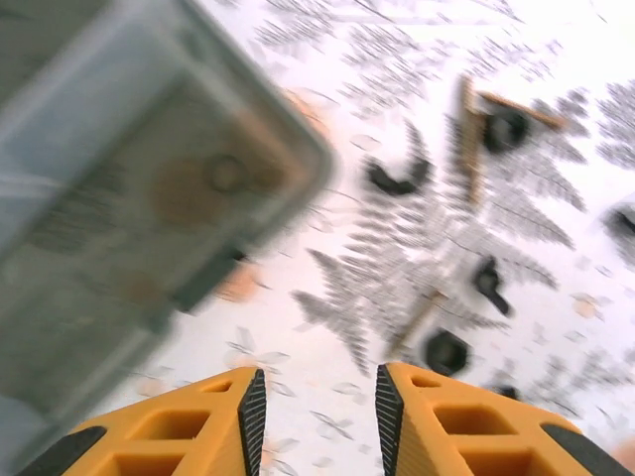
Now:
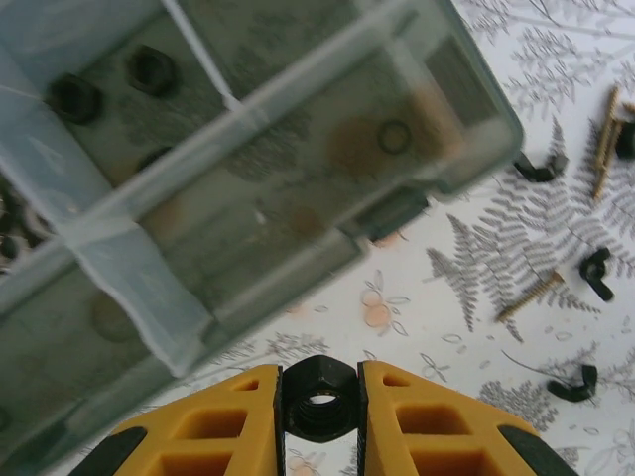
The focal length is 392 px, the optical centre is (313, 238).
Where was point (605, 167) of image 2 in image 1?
[474, 165]
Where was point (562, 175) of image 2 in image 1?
[429, 182]
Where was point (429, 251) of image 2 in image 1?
[294, 294]
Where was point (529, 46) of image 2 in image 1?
[360, 46]
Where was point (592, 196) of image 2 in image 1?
[469, 200]
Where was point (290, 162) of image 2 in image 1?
[107, 223]
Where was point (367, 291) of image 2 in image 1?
[231, 353]
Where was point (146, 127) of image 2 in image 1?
out of view
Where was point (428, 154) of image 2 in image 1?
[269, 186]
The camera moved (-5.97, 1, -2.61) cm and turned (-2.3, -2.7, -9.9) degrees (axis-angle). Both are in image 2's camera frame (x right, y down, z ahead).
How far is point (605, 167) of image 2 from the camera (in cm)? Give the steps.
Same point in image 1: (474, 165)
Lens distortion: small
With the camera's turn undone = (474, 165) rotated by (2.3, 2.7, 9.9) degrees = (509, 178)
Parallax in x = 509 - 605 = -96 px
Pixels from centre = 509 - 313 = 196 px
Depth = (focal length * move right - pixels from centre * move ahead) / parallax = (392 * (-5.97) - 196 * (-2.61)) / (-96) = (-2340.24 - (-511.56)) / (-96) = -1828.68 / (-96) = 19.0 cm
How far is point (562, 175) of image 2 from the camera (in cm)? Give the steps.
Same point in image 1: (429, 182)
Lens distortion: small
With the camera's turn undone = (429, 182) rotated by (2.3, 2.7, 9.9) degrees = (460, 188)
Parallax in x = 460 - 562 = -102 px
Pixels from centre = 460 - 313 = 147 px
Depth = (focal length * move right - pixels from centre * move ahead) / parallax = (392 * (-5.97) - 147 * (-2.61)) / (-102) = (-2340.24 - (-383.67)) / (-102) = -1956.57 / (-102) = 19.2 cm
